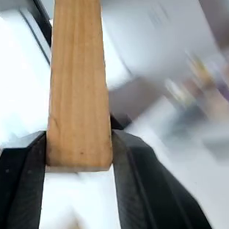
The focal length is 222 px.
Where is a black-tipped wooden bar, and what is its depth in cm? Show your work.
Position in the image: (76, 60)
Opposite edges: (51, 62), (104, 62)
Apparent span = 104 - 51 = 53 px
Physical span ~ 2.8 cm
Depth = focal length * physical span / apparent span = 222 * 2.8 / 53 = 11.7 cm
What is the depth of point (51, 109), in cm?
10.5
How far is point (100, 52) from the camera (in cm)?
11.9
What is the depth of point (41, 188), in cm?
8.6
